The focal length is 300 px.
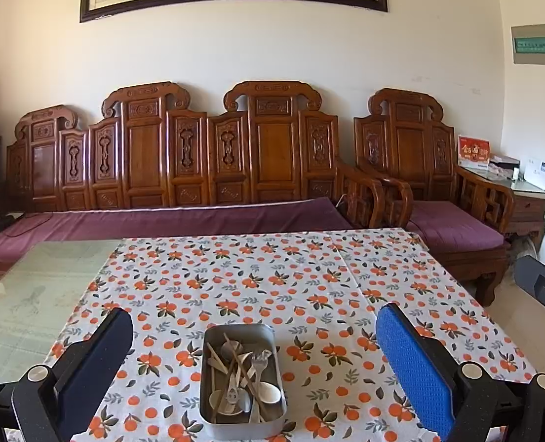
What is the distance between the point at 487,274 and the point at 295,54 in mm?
1562

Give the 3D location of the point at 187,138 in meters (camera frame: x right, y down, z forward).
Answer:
(-0.453, -0.446, 1.550)

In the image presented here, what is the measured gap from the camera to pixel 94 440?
313 millimetres

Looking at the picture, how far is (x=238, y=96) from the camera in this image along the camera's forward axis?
1532 mm

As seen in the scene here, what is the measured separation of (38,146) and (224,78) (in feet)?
4.100

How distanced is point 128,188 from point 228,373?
4.583ft

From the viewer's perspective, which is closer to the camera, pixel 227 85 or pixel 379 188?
pixel 379 188

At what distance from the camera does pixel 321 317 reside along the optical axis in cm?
63.2

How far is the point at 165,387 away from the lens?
0.443 metres

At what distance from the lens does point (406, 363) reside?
0.296ft

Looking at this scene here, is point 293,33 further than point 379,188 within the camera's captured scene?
Yes

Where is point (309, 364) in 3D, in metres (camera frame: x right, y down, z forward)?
(0.070, 0.262, 0.509)

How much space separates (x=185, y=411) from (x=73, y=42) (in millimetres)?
1979

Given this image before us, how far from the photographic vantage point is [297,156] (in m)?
1.613

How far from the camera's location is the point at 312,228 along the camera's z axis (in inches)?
51.62

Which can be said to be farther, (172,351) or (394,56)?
(394,56)

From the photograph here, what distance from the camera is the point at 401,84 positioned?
1599mm

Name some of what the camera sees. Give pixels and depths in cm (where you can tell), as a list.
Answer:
- orange-patterned cloth [305,283]: 75.2 cm
- armchair [429,184]: 169.0 cm
- carved wooden sofa [182,164]: 156.9 cm
- grey metal tin [241,423]
